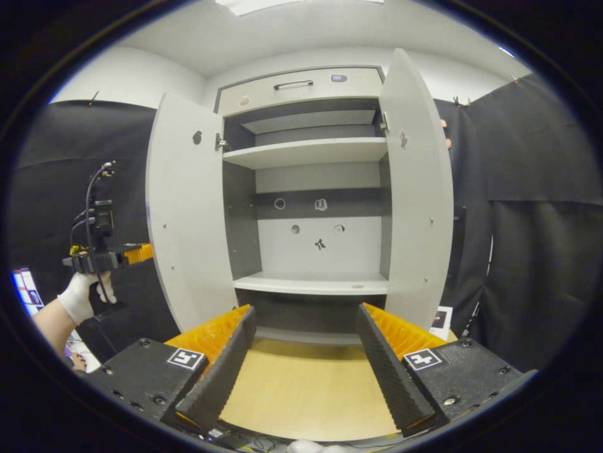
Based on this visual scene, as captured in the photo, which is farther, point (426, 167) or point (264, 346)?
point (264, 346)

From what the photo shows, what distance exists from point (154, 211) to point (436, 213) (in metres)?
0.473

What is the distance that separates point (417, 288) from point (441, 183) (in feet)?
0.671

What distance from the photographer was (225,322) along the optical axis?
11.6 cm

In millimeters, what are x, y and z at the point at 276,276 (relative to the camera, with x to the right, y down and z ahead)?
(-100, 222, 764)

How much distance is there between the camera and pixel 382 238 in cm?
75.3

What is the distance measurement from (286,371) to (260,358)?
141mm

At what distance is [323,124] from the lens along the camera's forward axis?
2.327 ft

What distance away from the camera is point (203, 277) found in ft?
1.522

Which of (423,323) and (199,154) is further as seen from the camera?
(199,154)

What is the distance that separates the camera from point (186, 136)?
37.7 cm

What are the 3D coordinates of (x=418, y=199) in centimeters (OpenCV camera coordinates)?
(19.3, -5.1, 29.1)

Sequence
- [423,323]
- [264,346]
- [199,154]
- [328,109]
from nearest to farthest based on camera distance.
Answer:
[423,323]
[199,154]
[328,109]
[264,346]

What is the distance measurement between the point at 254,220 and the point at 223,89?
612mm

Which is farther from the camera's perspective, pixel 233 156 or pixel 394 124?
pixel 233 156

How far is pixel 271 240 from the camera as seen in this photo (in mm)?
886

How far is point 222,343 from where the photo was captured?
90 millimetres

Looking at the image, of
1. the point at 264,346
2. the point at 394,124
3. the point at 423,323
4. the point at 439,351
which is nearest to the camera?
the point at 439,351

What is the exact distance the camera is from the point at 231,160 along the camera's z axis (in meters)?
0.583

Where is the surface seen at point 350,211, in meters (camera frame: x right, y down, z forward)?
(0.201, -0.069, 0.801)

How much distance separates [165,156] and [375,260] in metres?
0.829

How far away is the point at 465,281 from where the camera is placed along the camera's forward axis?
896 mm

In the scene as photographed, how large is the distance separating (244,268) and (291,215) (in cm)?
31.6
